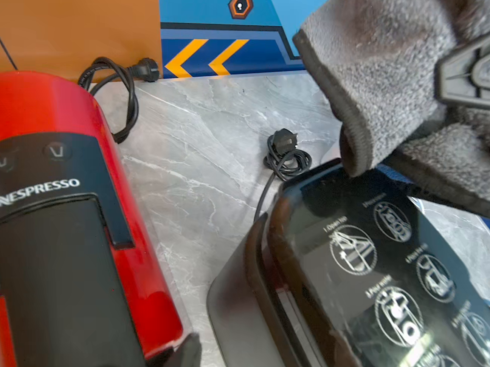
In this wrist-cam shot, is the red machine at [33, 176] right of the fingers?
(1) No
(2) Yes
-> 1
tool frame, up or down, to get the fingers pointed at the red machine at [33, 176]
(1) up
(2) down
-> 1
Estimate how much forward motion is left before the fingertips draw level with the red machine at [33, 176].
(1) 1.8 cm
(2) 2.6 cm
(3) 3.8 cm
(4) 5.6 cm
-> 4
